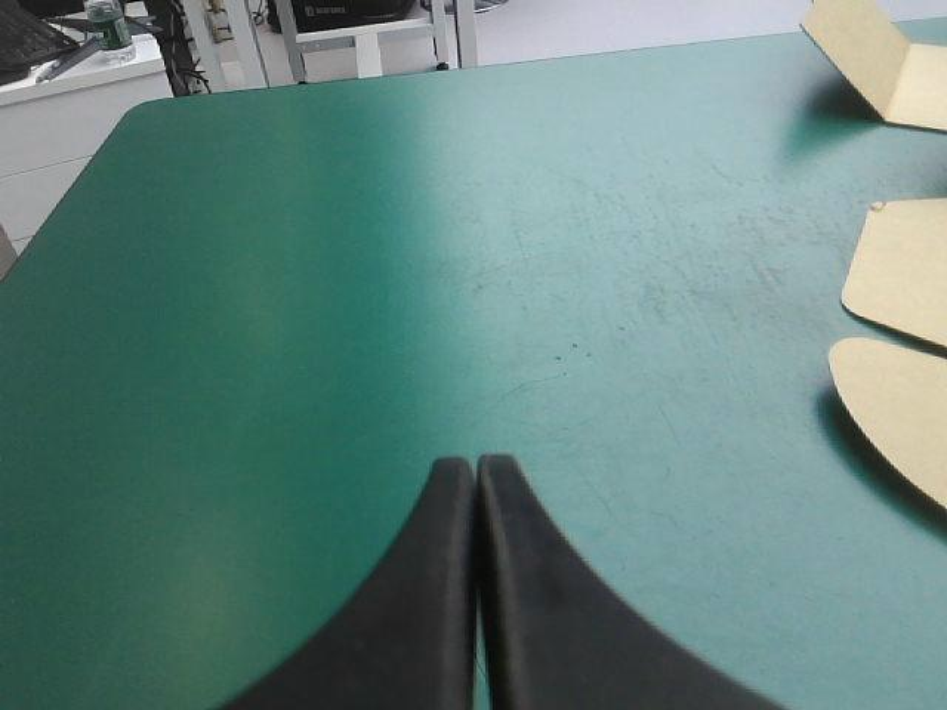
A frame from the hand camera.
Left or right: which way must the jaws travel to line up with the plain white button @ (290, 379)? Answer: Plain white button not found.
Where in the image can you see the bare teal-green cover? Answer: (370, 268)
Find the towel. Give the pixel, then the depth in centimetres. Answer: Towel not found.
